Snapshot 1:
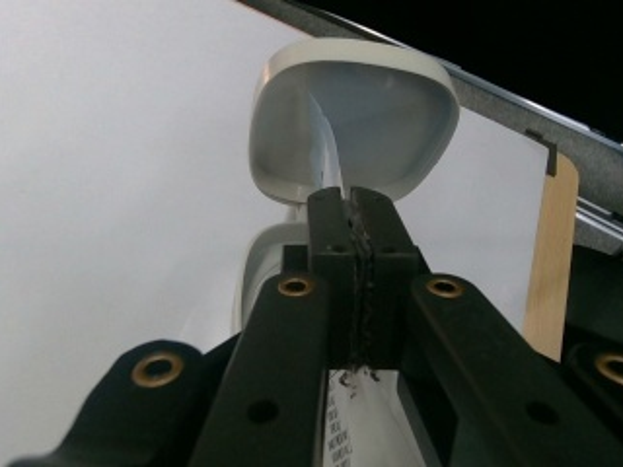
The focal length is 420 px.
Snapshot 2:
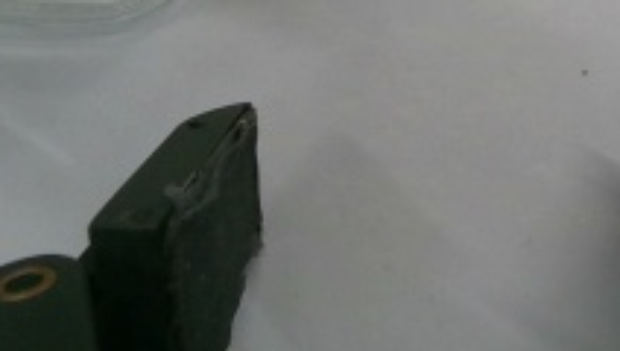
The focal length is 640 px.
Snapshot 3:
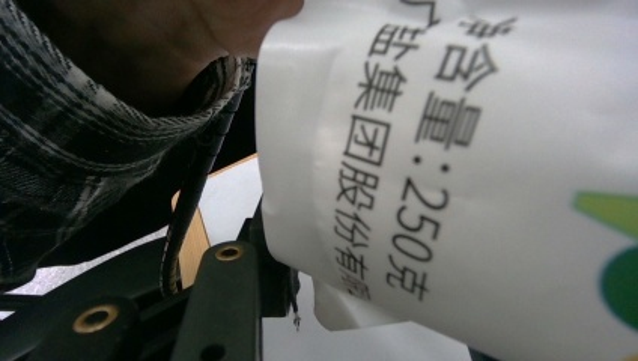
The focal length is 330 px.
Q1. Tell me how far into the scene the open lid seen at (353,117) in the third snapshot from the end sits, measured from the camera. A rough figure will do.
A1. It's roughly 16 cm from the lens.

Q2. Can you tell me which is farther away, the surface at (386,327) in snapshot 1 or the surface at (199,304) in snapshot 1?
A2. The surface at (199,304) in snapshot 1 is further away.

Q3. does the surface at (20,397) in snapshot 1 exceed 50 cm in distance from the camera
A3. no

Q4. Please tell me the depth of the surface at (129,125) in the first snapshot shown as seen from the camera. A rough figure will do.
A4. About 32 cm from the camera.

